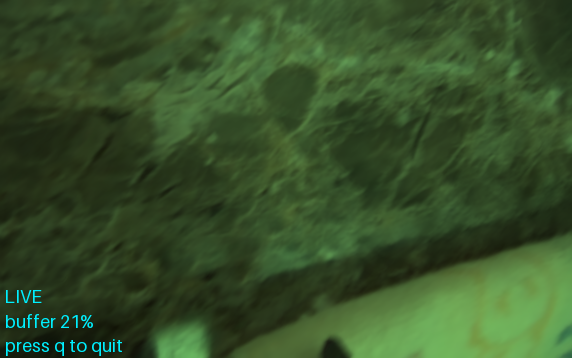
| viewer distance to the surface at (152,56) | 8.2 centimeters |
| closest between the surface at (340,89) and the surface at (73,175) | The surface at (73,175) |
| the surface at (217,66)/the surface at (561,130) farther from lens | The surface at (561,130) |
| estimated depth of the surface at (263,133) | 10.0 centimeters |
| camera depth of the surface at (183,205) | 9.4 centimeters |
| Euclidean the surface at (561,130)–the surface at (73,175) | 17.7 centimeters |
